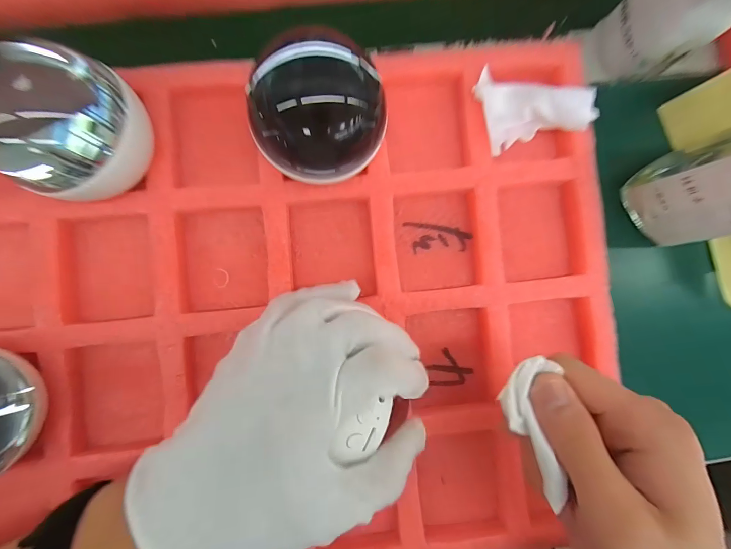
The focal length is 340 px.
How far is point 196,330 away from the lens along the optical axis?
0.219 metres

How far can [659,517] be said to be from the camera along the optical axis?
13.1 centimetres

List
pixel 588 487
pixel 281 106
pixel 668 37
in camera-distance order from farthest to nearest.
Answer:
pixel 668 37 > pixel 281 106 > pixel 588 487

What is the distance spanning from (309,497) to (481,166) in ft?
0.692

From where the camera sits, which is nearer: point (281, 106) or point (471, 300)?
point (281, 106)

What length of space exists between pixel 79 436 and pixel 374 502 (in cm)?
19.3

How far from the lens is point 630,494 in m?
0.135

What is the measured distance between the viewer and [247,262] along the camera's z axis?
24.3cm

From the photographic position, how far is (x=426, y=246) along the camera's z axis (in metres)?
0.237

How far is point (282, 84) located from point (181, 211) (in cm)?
10.5

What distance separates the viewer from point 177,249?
216 mm

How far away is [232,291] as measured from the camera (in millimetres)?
236

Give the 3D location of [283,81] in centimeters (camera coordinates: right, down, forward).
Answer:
(-4.1, -9.5, 16.9)

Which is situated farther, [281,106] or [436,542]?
[436,542]

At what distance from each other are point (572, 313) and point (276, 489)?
8.45 inches

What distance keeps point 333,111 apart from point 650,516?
225mm

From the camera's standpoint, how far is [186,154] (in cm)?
22.4

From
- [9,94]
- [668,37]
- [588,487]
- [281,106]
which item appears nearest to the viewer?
[588,487]

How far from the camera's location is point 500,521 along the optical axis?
22.2 centimetres

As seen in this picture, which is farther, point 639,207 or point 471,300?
point 639,207

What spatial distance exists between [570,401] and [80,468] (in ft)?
0.940

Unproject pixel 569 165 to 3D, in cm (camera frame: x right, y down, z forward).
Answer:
(13.5, -7.2, 22.6)

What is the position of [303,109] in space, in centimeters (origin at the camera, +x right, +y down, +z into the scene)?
(-3.2, -8.5, 17.6)
